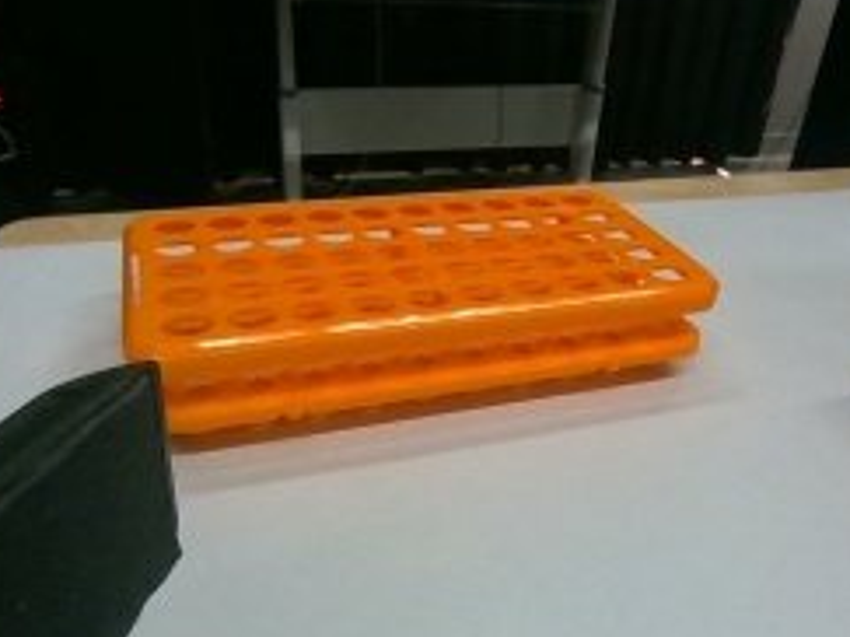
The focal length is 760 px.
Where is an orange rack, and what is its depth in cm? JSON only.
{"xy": [320, 306], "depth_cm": 29.4}
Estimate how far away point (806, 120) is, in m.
1.577
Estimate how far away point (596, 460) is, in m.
0.298
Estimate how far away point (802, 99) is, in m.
2.701
